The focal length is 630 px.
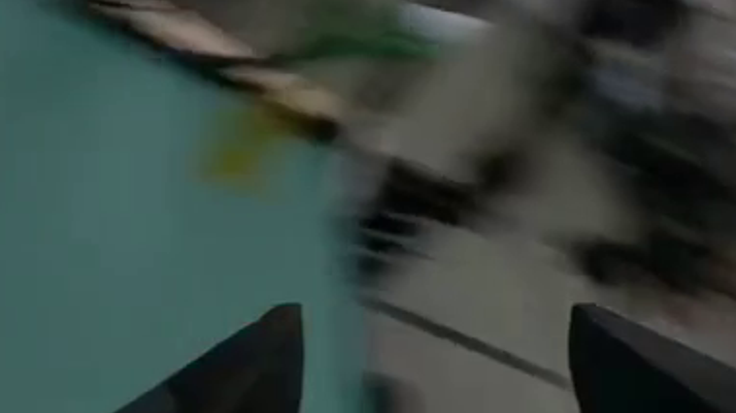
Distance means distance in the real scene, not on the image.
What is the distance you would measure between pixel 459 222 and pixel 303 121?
0.309 m

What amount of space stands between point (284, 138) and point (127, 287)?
38.1cm

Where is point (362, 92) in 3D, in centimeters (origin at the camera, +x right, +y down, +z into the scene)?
(-0.8, -15.9, 88.1)

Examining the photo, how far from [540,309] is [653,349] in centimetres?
297.0

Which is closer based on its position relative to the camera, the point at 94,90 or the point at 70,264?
the point at 70,264

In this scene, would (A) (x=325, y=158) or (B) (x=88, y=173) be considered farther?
(A) (x=325, y=158)

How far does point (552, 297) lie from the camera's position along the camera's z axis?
10.055ft

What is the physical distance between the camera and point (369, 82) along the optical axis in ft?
2.860

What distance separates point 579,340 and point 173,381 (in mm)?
61

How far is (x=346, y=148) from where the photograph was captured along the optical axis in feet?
3.003

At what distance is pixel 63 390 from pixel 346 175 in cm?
49.5

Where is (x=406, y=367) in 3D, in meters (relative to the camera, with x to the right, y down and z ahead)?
(0.129, 0.532, 2.055)

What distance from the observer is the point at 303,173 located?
2.785 ft

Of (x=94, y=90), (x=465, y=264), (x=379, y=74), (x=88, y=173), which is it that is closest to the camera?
(x=88, y=173)

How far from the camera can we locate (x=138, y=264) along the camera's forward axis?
57.8 cm

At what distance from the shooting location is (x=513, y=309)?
275.8cm

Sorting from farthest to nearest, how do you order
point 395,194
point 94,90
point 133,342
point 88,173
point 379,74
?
point 395,194, point 379,74, point 94,90, point 88,173, point 133,342

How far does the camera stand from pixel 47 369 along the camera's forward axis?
1.516ft

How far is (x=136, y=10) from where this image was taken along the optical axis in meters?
0.828

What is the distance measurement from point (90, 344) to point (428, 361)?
175.8 centimetres

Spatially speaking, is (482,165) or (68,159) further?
(482,165)

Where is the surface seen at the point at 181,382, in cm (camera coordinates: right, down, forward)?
(-2.2, 2.1, 7.4)

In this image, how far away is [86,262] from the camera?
54.6 centimetres
